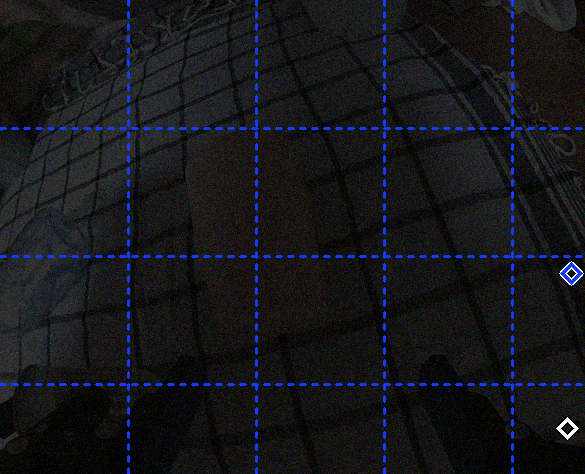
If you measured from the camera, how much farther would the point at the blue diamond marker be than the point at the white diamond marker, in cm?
3.7
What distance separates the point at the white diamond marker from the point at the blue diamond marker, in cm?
9.8
